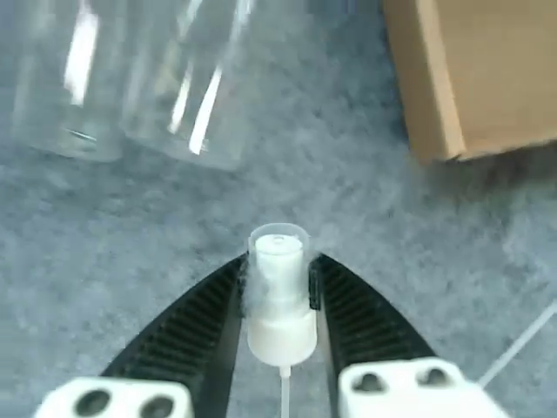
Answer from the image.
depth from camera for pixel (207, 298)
11.1 cm
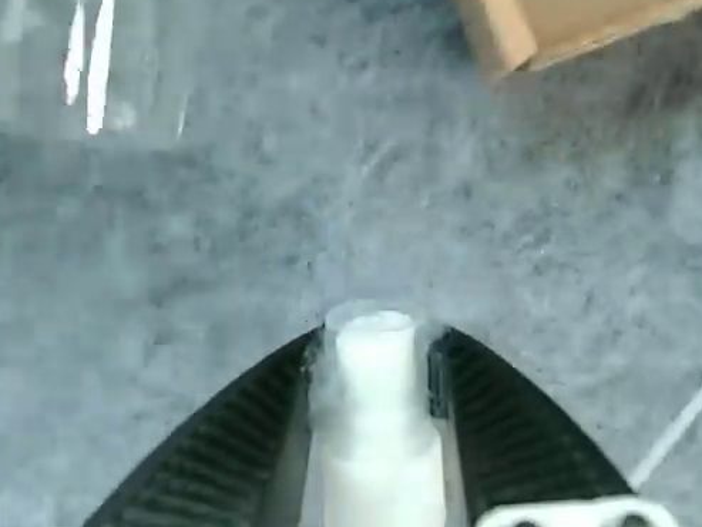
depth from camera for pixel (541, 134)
15.2 cm
